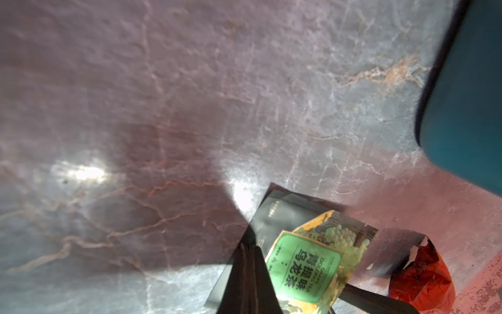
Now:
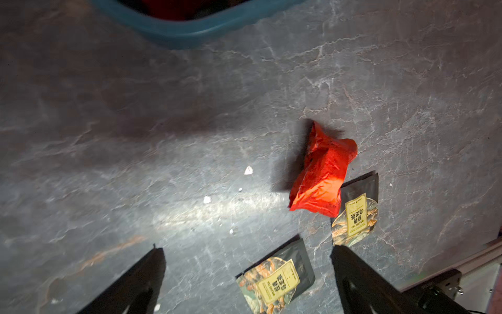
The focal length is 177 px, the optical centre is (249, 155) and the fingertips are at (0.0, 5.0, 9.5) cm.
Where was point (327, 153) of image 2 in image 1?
[448, 286]
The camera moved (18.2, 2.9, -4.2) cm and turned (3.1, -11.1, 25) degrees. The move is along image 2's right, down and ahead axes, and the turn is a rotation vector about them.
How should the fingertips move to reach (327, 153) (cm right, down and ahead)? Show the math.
Same point in image 1: (448, 286)
Lens distortion: small
Corrected for the turn = (448, 286) rotated by (-3.1, 11.1, -25) degrees = (621, 205)
Parallax in x = 621 - 327 = 294 px
Pixels from centre = 621 - 249 = 372 px
Depth = (focal length * move right - pixels from centre * move ahead) / parallax = (177 * 18.2 - 372 * (-4.2)) / 294 = (3221.4 - (-1562.4)) / 294 = 4783.8 / 294 = 16.3 cm
Right of the camera = (x - centre x) * depth / focal length = (327 - 249) * 16.3 / 177 = 7.2 cm
Down from the camera = (y - centre y) * depth / focal length = (153 - 155) * 16.3 / 177 = -0.2 cm
Offset = (right, down, depth) - fingertips = (7.2, -0.2, 16.3) - (0.0, 5.0, 9.5) = (7.2, -5.2, 6.8) cm
Is that point where the fingertips would close? no
